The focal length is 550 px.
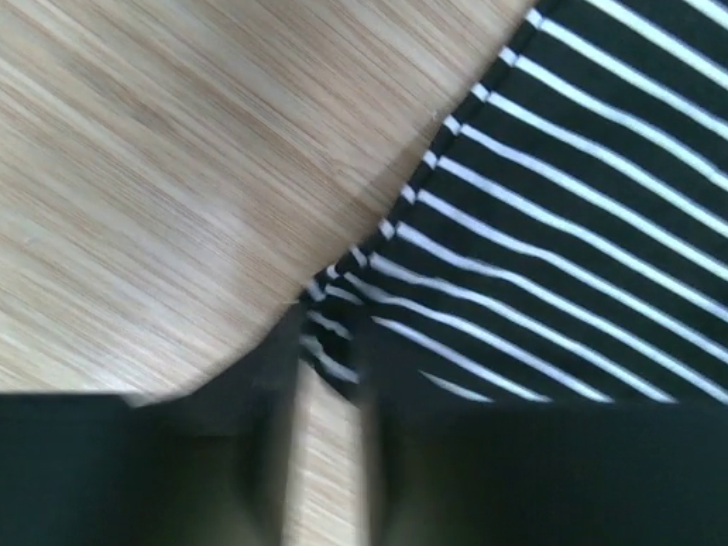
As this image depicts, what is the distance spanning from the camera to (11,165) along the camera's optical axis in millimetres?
133

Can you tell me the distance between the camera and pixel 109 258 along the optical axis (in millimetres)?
144

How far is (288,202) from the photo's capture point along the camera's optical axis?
141mm

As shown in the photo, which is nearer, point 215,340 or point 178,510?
point 178,510

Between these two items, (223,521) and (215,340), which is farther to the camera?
(215,340)

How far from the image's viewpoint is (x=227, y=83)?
129 mm

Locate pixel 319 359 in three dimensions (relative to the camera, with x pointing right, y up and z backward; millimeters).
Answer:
(-13, -24, -158)

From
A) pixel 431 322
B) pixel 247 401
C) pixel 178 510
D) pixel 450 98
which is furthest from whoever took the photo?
pixel 431 322

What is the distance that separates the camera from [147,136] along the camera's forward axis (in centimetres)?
13.2

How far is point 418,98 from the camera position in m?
0.133

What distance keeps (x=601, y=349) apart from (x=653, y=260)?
2.9cm

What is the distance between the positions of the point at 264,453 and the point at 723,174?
13.4cm

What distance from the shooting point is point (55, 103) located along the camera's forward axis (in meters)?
0.127

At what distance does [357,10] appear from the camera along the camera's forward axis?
124mm

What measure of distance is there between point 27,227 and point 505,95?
126 mm

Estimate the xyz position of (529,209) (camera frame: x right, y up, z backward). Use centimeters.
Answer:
(4.3, 1.6, -14.4)

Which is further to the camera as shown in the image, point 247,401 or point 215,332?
point 215,332

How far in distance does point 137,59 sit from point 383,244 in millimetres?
75

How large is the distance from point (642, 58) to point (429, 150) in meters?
0.054

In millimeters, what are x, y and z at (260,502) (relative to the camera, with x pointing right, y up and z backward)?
(-15, -32, -77)

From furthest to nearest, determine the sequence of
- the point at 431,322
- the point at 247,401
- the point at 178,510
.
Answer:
the point at 431,322
the point at 247,401
the point at 178,510

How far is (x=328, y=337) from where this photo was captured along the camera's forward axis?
155mm

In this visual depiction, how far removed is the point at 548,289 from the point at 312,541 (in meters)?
0.115
